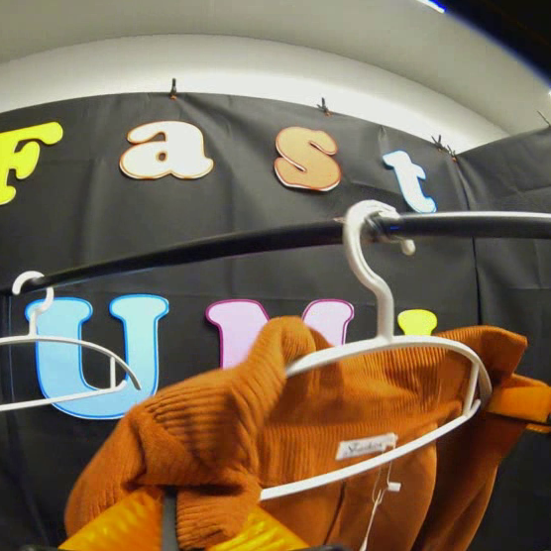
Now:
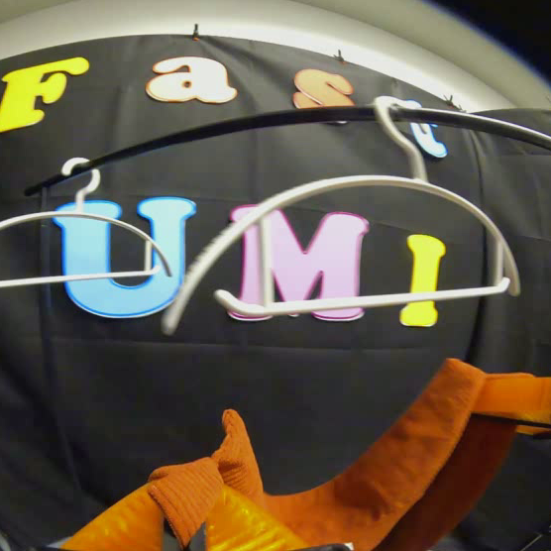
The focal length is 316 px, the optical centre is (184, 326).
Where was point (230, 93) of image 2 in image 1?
[206, 165]
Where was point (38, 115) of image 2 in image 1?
[10, 192]
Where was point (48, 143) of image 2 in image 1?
[20, 224]
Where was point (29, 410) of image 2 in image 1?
[8, 492]
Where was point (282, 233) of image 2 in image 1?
[264, 327]
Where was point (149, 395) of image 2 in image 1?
hidden
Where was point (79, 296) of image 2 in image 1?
[52, 391]
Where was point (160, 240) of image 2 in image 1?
[131, 343]
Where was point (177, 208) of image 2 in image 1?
[151, 307]
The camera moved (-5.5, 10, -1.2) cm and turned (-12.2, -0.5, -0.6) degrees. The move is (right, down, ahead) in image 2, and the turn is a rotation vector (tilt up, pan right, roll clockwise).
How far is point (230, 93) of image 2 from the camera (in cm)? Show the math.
Same point in image 1: (206, 165)
Lens distortion: too large to triangulate
Depth by eye ~ 63.3 cm
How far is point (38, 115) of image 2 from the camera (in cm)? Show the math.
Same point in image 1: (10, 192)
Lens distortion: too large to triangulate
Depth by eye ~ 60.1 cm
